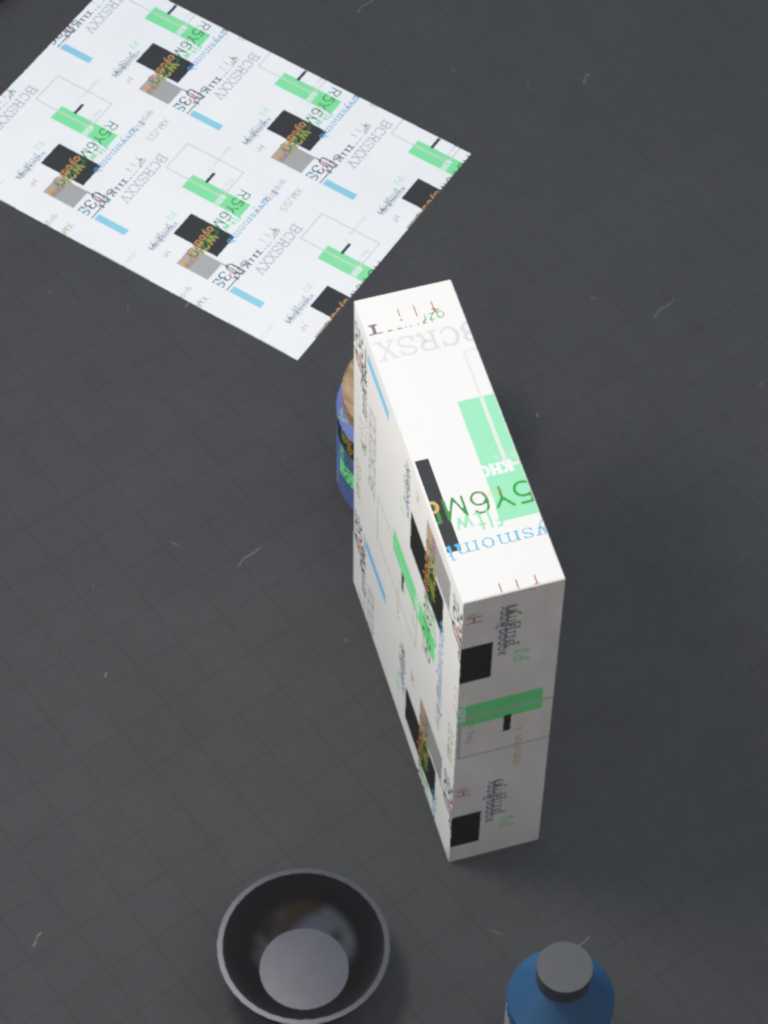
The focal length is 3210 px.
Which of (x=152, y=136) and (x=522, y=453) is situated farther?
(x=152, y=136)

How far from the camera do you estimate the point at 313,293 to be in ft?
6.948

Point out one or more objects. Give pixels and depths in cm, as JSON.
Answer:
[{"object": "box", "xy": [453, 569], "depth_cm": 165.8}, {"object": "bowl", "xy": [303, 947], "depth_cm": 184.8}]

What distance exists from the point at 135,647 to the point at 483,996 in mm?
313

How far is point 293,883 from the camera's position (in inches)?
72.70

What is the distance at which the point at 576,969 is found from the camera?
1713mm

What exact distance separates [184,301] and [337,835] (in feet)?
1.344

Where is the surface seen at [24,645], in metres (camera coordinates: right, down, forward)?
(-0.220, 0.082, 1.964)

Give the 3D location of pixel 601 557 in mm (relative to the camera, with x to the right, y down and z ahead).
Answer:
(136, 28, 2004)

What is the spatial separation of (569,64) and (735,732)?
21.30 inches

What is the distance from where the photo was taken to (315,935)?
185.2 centimetres

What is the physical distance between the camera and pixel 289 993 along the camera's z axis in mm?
1832

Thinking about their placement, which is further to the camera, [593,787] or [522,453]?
[522,453]

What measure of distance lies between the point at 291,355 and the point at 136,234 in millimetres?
145

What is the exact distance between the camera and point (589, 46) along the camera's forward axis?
7.355 ft

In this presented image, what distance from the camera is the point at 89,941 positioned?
72.96 inches

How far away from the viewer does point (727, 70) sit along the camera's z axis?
223.1 centimetres

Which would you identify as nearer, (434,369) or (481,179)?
(434,369)
